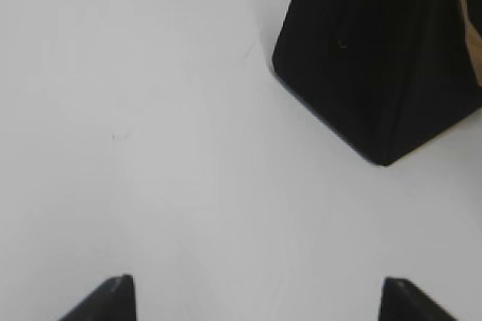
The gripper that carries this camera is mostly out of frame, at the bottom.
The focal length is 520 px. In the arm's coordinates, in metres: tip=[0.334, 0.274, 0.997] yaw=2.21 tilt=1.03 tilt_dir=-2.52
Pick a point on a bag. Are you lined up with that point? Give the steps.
Bag: at (408, 33)
Where the gripper would land if lowered vertically: below the image
Gap right in the image ≈ 0.112 m
Gap up in the image ≈ 0.253 m
Image right, in the arm's axes = (cos(yaw), sin(yaw)) = (cos(2.21), sin(2.21)) = (-0.597, 0.803)
Image up, in the arm's axes = (-sin(yaw), cos(yaw)) = (-0.803, -0.597)
Move = gap right × image right + gap up × image up = 0.112 × (-0.597, 0.803) + 0.253 × (-0.803, -0.597) = (-0.270, -0.061) m
Goal = tip + move = (0.334, 0.274) + (-0.270, -0.061) = (0.064, 0.213) m
Distance to move = √((-0.270)² + (-0.061)²) = 0.277 m
Lined up (within 0.02 m)? 0.277 ≥ 0.02, so no
